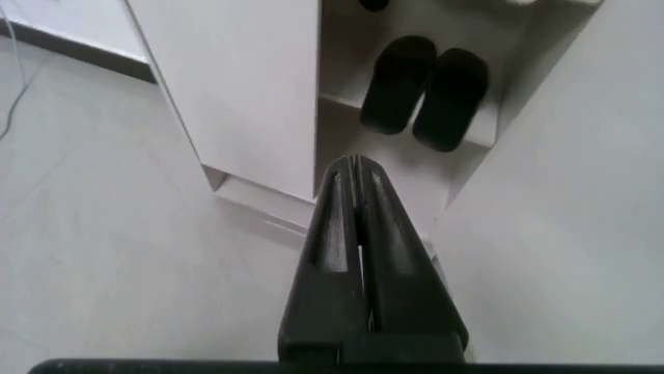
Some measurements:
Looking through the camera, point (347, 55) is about 618 millimeters away.
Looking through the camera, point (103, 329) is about 756 millimeters away.
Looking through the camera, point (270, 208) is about 868 millimeters away.
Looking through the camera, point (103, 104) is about 1051 millimeters away.
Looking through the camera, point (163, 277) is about 801 millimeters away.
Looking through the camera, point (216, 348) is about 742 millimeters away.
